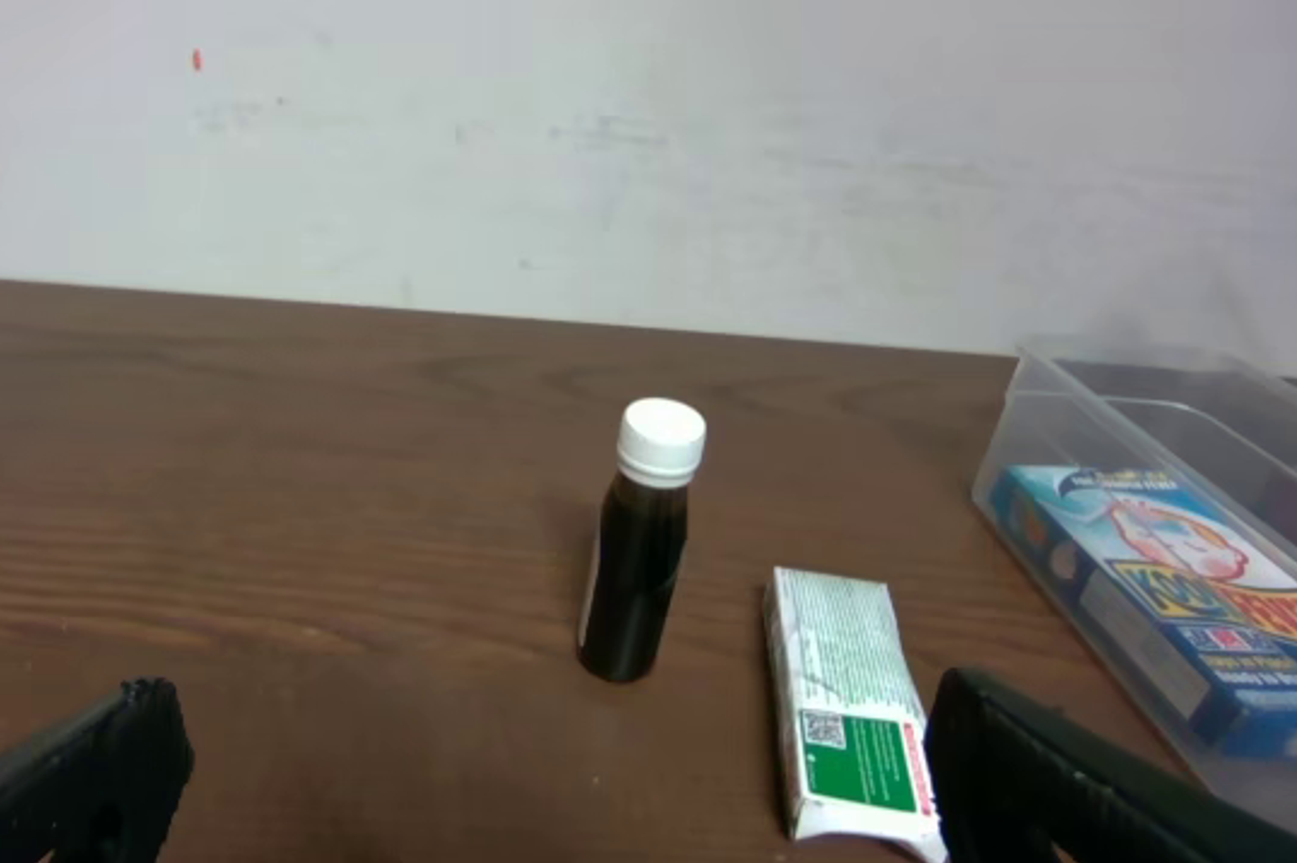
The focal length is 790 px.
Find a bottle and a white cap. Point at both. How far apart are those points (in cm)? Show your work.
Bottle: pixel (642, 529), depth ≈ 28.1 cm
White cap: pixel (664, 423), depth ≈ 27.1 cm
Offset across the image ≈ 3.8 cm
Depth offset = 28.1 − 27.1 = 1.0 cm
Distance = √(offset across the image² + depth offset²) = √(3.8² + 1.0²) = 3.9 cm
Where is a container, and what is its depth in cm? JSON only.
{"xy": [1172, 411], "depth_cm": 41.6}
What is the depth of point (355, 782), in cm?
26.6
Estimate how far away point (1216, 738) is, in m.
0.290
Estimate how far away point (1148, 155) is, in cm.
56.1
